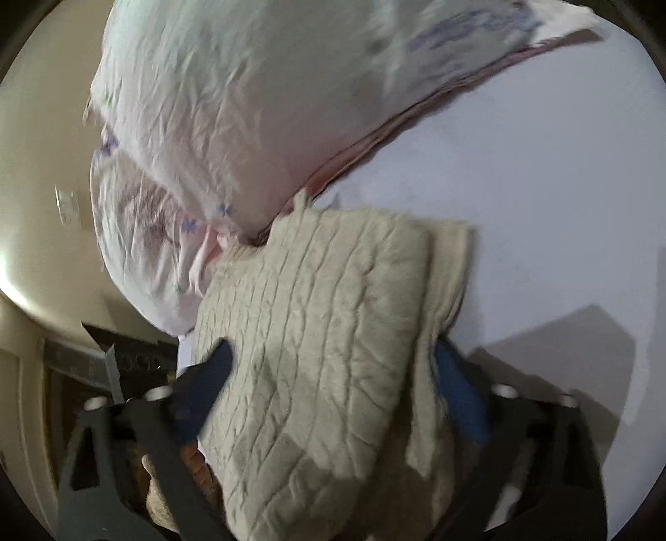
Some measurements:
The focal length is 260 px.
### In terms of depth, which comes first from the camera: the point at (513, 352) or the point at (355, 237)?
The point at (513, 352)

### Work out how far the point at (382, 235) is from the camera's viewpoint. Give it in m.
0.14 meters

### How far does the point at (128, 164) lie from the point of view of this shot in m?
0.27 meters

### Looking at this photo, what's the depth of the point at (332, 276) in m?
0.15 meters

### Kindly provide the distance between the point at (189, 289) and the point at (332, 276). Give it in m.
0.34 meters

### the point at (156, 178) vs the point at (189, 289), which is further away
The point at (189, 289)

